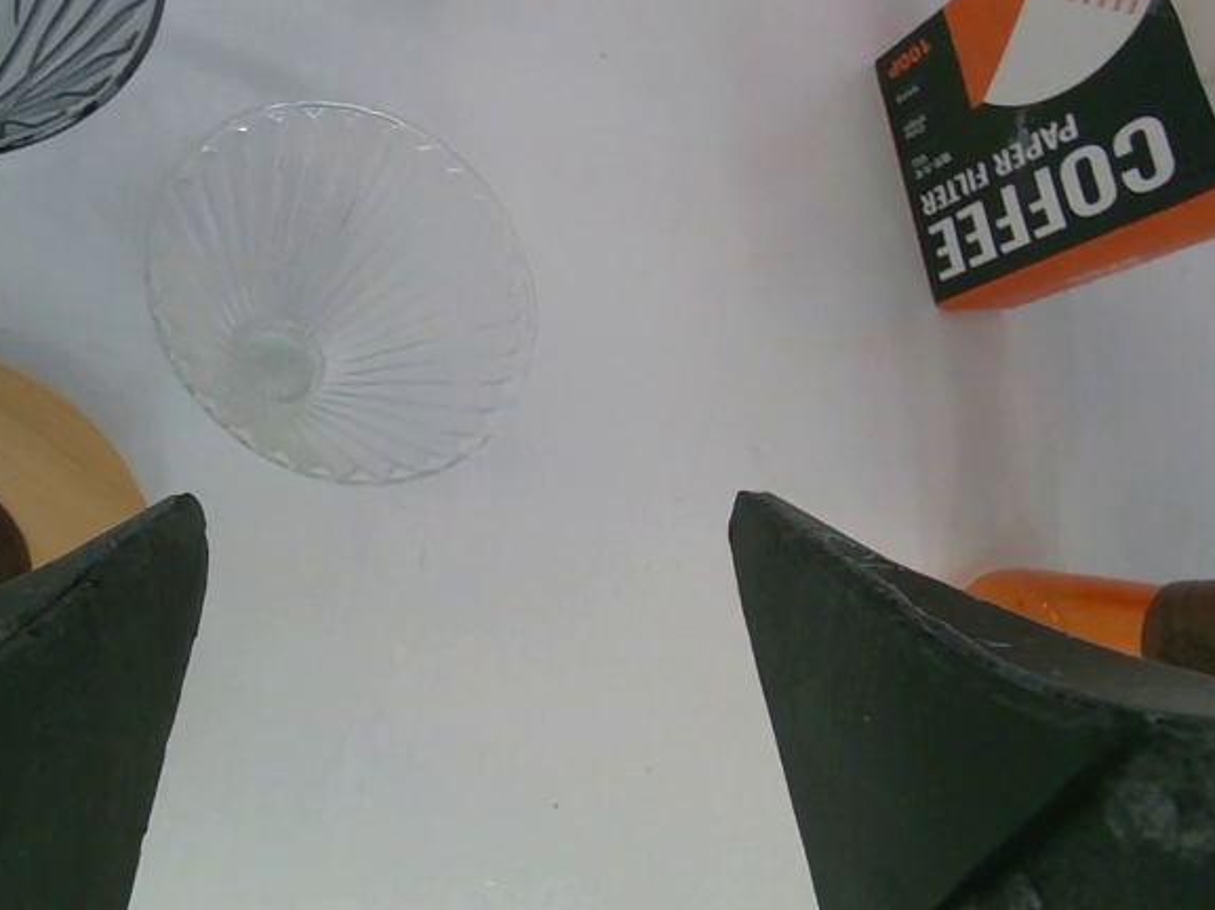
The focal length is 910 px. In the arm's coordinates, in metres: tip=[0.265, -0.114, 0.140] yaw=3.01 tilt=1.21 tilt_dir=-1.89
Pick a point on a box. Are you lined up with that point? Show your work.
Box: at (1089, 93)
Going straight down, the gripper lands at: (271, 584)
Error right in the picture: about 0.286 m
Error up in the picture: about 0.193 m
Picture right, in the arm's axes = (cos(yaw), sin(yaw)) = (cos(3.01), sin(3.01)) = (-0.991, 0.131)
Picture up, in the arm's axes = (-sin(yaw), cos(yaw)) = (-0.131, -0.991)
Move = error right * picture right + error up * picture up = 0.286 * (-0.991, 0.131) + 0.193 * (-0.131, -0.991) = (-0.309, -0.154) m
New position = tip + move = (0.265, -0.114) + (-0.309, -0.154) = (-0.044, -0.268) m
Distance to move = sqrt((-0.309)^2 + (-0.154)^2) = 0.345 m
Lined up (within 0.02 m)? 0.345 >= 0.02, so no
